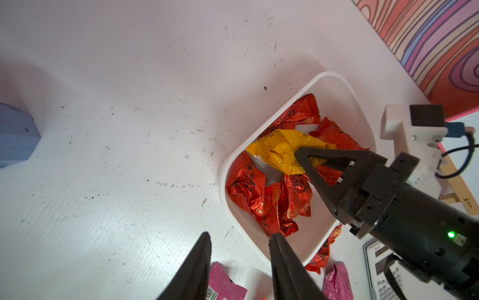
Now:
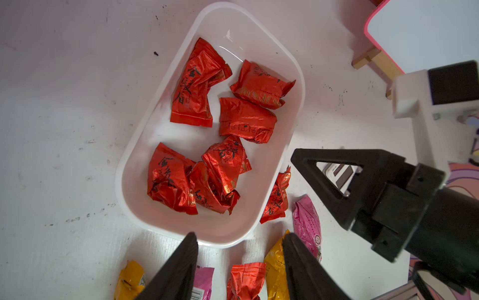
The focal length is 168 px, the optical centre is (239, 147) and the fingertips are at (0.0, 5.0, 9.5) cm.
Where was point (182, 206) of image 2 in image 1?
[252, 210]
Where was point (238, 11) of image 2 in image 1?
[344, 83]
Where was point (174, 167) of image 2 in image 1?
[258, 174]
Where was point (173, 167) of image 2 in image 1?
[257, 174]
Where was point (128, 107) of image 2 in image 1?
[233, 116]
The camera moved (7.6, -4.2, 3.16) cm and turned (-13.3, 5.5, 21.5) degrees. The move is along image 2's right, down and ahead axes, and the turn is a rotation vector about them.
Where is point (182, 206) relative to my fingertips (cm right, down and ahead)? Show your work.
Match in image 1: (252, 210)
Lens distortion: small
With the camera's turn undone = (252, 210) rotated by (13.3, -5.5, -21.5) degrees = (250, 163)
Parallax in x = 250 - 182 = 68 px
Pixels from centre = 250 - 239 = 11 px
Depth = (focal length * move right - pixels from centre * move ahead) / parallax = (168 * 7.6 - 11 * 3.16) / 68 = (1276.8 - 34.76) / 68 = 1242.04 / 68 = 18.3 cm
Right of the camera ≈ -6.3 cm
Down from the camera ≈ 6.1 cm
From the fingertips = (right, down, depth) - fingertips = (-6.3, 6.1, 18.3) - (0.0, 5.0, 9.5) = (-6.3, 1.1, 8.8) cm
Would the fingertips close on that exact spot? no
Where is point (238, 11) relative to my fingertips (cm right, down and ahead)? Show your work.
Match in image 1: (344, 83)
Lens distortion: small
With the camera's turn undone = (344, 83) rotated by (13.3, -5.5, -21.5) degrees = (296, 2)
Parallax in x = 296 - 238 = 58 px
Pixels from centre = 296 - 239 = 57 px
Depth = (focal length * move right - pixels from centre * move ahead) / parallax = (168 * 7.6 - 57 * 3.16) / 58 = (1276.8 - 180.12) / 58 = 1096.68 / 58 = 18.9 cm
Right of the camera ≈ -0.1 cm
Down from the camera ≈ -14.4 cm
From the fingertips = (right, down, depth) - fingertips = (-0.1, -14.4, 18.9) - (0.0, 5.0, 9.5) = (-0.1, -19.4, 9.4) cm
Would the fingertips close on that exact spot? no
